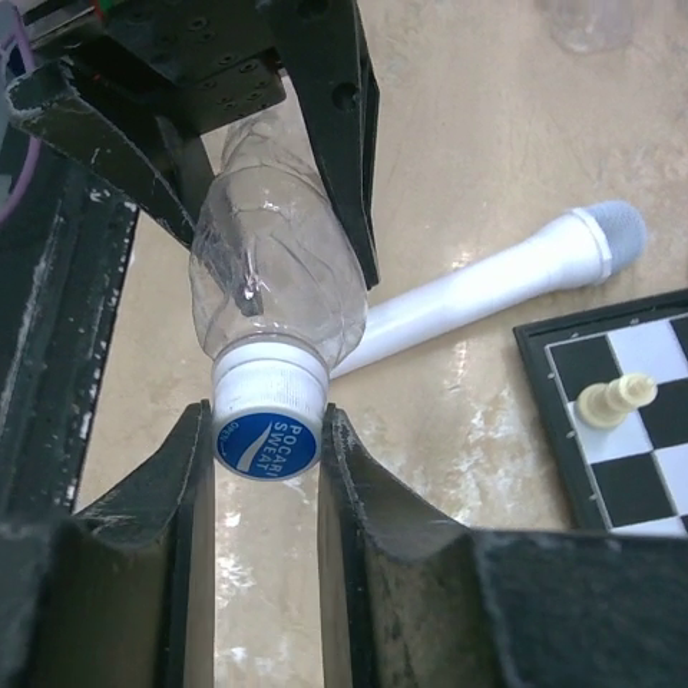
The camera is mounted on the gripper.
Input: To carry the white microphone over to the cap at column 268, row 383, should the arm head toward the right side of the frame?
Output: No
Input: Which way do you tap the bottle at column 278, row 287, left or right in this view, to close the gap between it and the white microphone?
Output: Right
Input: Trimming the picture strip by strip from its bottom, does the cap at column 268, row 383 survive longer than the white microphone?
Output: No
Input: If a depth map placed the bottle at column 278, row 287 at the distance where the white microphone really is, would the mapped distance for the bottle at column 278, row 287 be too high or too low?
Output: Too high
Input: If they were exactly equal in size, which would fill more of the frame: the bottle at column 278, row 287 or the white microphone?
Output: The bottle
